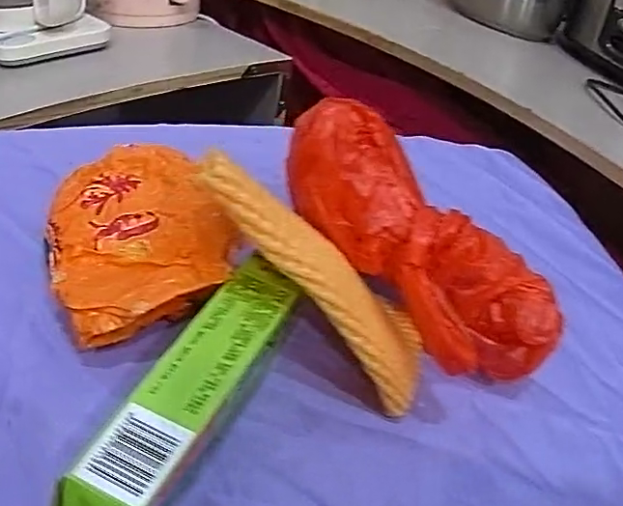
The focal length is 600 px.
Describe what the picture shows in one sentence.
A crumpled orange object with red markings, a ridged orange strip, a green box with a barcode and a knotted red plastic bundle lie on a cloth-covered table, with grey counters behind.
Of pixel x=520, y=9 and the red-orange plastic bag at x=434, y=256, which one is farther from the camera? Use a full sentence.
In this photo, of the red-orange plastic bag at x=434, y=256 and pixel x=520, y=9, the more distant one is pixel x=520, y=9.
Checking: how far is pixel x=587, y=243 from my camera right now (millimeters)? Use a full sentence.
The z-distance from the camera to pixel x=587, y=243 is 424 millimetres.
For this photo, is the orange wrapper at x=134, y=246 or the green box at x=178, y=410 closer to the camera? Use a full sentence.
Between the orange wrapper at x=134, y=246 and the green box at x=178, y=410, the one more in the foreground is the green box.
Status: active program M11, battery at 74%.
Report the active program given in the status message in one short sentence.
The active program is M11.
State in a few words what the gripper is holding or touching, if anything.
Nothing; no gripper is visible.
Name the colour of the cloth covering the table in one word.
Purple
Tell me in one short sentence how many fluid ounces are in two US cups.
Two US cups are 16 US fluid ounces.
